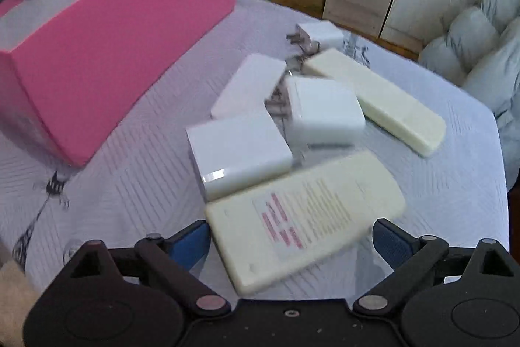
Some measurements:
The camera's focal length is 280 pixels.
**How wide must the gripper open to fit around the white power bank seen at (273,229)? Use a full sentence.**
In reality, the white power bank seen at (273,229) is 2.1 inches wide.

